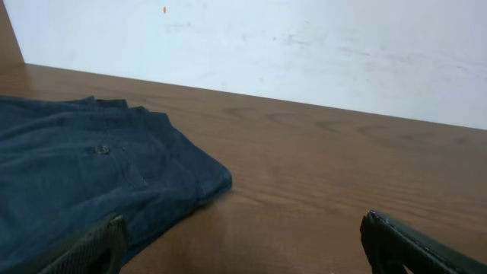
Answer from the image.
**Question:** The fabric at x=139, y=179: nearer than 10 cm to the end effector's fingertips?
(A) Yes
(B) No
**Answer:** (B) No

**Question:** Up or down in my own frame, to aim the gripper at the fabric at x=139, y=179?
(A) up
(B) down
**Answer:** (B) down

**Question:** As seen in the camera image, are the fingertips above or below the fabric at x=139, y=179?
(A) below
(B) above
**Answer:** (A) below

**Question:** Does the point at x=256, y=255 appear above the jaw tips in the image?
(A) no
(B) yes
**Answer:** (A) no

